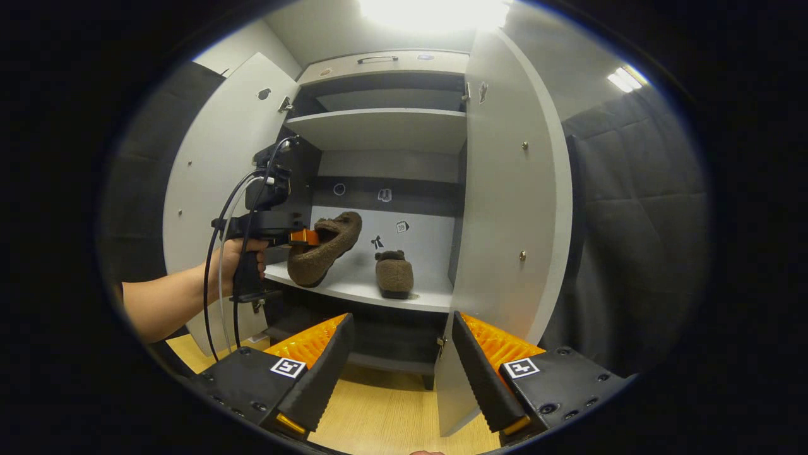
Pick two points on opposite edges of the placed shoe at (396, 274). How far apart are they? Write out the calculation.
True size ≈ 7.6 cm
Edges: (375, 274), (413, 274)
Apparent size = 413 − 375 = 38 px
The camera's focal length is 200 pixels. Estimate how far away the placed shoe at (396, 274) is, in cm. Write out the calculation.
Depth = focal length × true size / apparent size = 200 × 7.6 / 38 = 40.0 cm
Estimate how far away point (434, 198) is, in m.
0.63
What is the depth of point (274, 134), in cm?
37.8
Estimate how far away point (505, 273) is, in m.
0.15
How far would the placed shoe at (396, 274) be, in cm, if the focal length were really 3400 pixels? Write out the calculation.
Depth = focal length × true size / apparent size = 3400 × 7.6 / 38 = 680.0 cm
